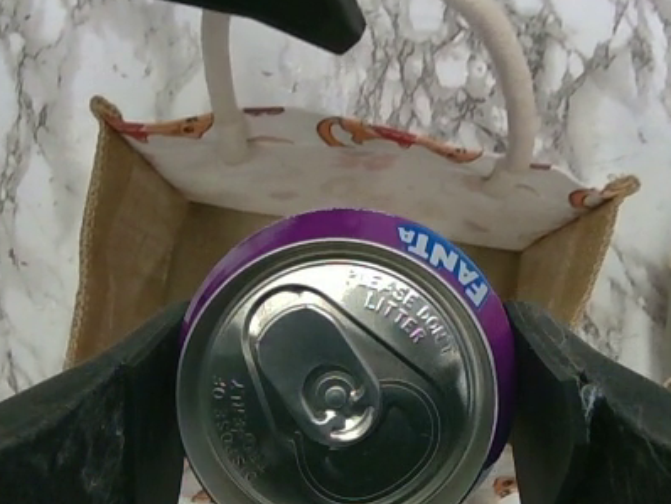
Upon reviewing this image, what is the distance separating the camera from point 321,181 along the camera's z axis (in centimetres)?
32.8

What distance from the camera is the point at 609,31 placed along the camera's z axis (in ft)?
1.377

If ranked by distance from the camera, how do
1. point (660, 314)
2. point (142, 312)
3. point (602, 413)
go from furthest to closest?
point (660, 314) → point (142, 312) → point (602, 413)

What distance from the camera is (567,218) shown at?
0.286m

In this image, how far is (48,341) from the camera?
403mm

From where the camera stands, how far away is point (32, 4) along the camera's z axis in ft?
1.408

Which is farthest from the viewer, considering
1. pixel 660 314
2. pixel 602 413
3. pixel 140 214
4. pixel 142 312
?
pixel 660 314

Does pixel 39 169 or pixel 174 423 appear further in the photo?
pixel 39 169

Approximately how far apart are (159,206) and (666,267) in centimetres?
30.2

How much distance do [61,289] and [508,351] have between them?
346mm

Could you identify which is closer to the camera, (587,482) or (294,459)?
(587,482)

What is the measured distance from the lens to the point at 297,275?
112 millimetres

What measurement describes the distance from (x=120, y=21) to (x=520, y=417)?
0.392 meters

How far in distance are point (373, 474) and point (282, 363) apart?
24 mm

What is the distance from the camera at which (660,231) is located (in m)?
0.402

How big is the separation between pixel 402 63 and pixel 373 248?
1.091 feet

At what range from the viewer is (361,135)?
267 millimetres

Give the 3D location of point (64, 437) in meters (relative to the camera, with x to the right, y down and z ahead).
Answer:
(-0.032, 0.022, 0.081)

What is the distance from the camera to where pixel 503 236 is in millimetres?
355

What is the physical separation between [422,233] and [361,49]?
32.8cm

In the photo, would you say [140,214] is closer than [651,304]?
Yes

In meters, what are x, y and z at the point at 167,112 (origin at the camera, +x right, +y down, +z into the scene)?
(-0.104, -0.087, 0.419)

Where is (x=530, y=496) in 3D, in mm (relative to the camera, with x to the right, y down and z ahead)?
(35, 44, 117)
